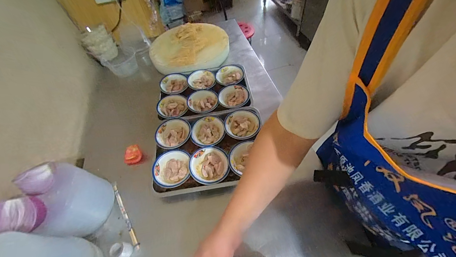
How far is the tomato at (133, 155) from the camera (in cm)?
68.1
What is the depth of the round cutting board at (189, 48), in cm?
99.6
